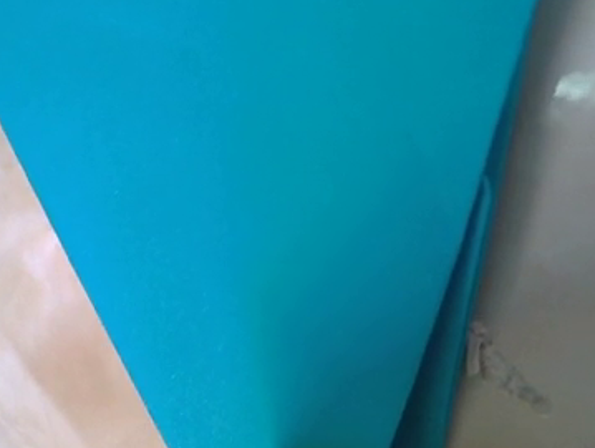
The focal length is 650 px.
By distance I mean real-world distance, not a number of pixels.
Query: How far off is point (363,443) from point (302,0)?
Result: 2.0 inches
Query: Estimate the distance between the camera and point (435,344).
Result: 2.8 inches
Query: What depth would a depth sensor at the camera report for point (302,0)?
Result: 2.8 inches
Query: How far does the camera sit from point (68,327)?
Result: 4.5 inches
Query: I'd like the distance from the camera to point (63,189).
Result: 4.0 inches
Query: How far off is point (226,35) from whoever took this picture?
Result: 3.1 inches
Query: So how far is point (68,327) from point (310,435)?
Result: 2.2 inches
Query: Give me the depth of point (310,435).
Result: 3.2 inches
